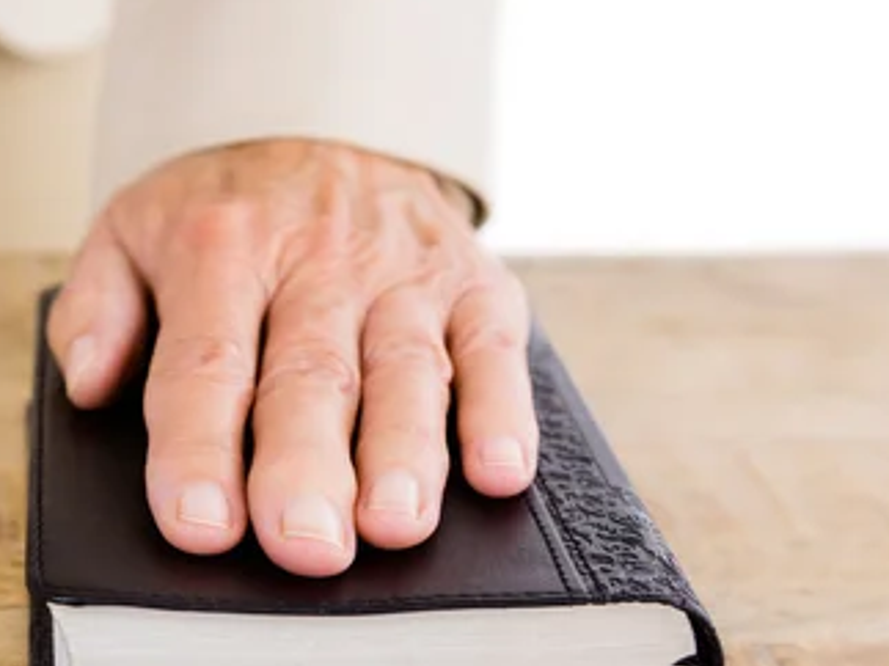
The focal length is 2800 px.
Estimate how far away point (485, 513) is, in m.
0.610
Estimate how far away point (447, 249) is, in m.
0.712
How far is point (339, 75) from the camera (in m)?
0.747
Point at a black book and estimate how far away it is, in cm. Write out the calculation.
Pixel: (361, 637)
Endpoints: (31, 604), (714, 637)
Span in pixels = sqrt((714 - 31)**2 + (637 - 604)**2) = 684 px
Real span ~ 14.3 cm
Depth = focal length * real span / span in pixels = 2800 * 14.3 / 684 = 58.5 cm
